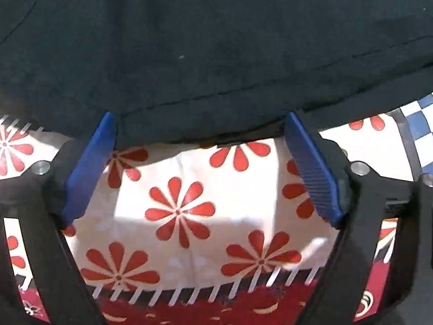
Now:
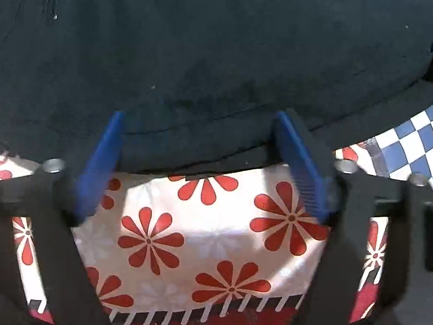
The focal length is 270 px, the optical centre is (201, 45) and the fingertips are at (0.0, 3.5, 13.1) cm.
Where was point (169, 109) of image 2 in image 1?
[201, 78]
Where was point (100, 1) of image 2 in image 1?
out of view
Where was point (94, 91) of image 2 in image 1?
[122, 62]
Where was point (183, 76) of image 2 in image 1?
[213, 47]
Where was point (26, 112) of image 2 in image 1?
[49, 85]
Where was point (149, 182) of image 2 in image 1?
[179, 151]
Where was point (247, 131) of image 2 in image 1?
[277, 101]
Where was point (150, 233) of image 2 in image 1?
[179, 204]
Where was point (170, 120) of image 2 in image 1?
[202, 88]
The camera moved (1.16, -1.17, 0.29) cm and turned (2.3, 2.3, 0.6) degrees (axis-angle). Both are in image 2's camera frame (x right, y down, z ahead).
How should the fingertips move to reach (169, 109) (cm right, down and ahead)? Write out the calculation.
In image 1: (201, 78)
Lens distortion: small
With the camera's turn undone = (201, 78) rotated by (-2.3, -2.3, -0.6) degrees = (191, 89)
Shift in x = 191 - 169 = 22 px
Pixels from centre = 191 - 201 = -10 px
Depth = (focal length × move right - pixels from centre × move ahead) / shift = (270 × 1.16 - (-10) × 0.29) / 22 = (313.2 - (-2.9)) / 22 = 316.1 / 22 = 14.4 cm
Right of the camera = (x - centre x) × depth / focal length = (169 - 201) × 14.4 / 270 = -1.7 cm
Down from the camera = (y - centre y) × depth / focal length = (109 - 45) × 14.4 / 270 = 3.4 cm
From the fingertips = (right, down, depth) - fingertips = (-1.7, 3.4, 14.4) - (0.0, 3.5, 13.1) = (-1.7, -0.1, 1.3) cm
Between the fingers? maybe
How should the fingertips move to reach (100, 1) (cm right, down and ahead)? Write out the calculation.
In image 1: out of view, so can't triangulate
Estimated depth ≈ 16.6 cm
Right of the camera ≈ -6.6 cm
Down from the camera ≈ -2.9 cm
From the fingertips = (right, down, depth) - fingertips = (-6.6, -2.9, 16.6) - (0.0, 3.5, 13.1) = (-6.6, -6.4, 3.5) cm
Between the fingers? no
